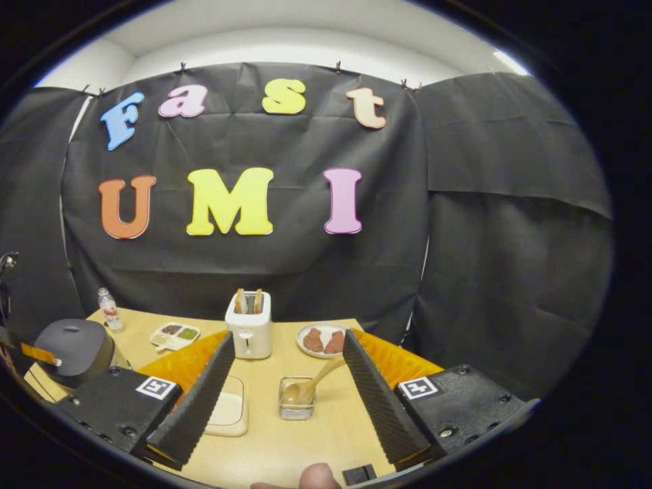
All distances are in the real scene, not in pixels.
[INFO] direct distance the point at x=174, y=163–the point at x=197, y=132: 18.7 cm
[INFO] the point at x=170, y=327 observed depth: 59.1 cm
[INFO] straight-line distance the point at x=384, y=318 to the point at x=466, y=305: 44.4 cm
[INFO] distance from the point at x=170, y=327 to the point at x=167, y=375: 76.8 cm
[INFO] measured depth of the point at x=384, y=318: 106.1 cm
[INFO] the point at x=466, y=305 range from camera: 77.0 cm
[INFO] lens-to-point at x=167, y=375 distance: 6.3 cm
